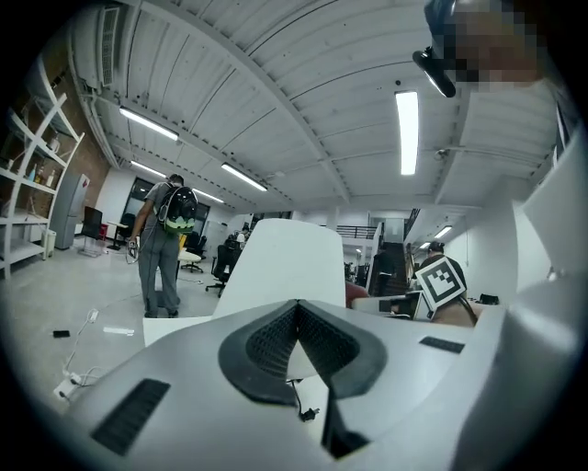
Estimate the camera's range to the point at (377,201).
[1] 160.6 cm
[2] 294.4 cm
2
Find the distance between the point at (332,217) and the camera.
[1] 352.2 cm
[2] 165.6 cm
1
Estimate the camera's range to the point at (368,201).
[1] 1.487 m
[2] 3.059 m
2
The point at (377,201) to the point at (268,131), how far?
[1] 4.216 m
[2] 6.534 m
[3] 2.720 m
3
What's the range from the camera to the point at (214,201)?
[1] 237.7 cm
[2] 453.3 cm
2
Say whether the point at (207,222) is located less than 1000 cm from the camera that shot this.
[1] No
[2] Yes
2
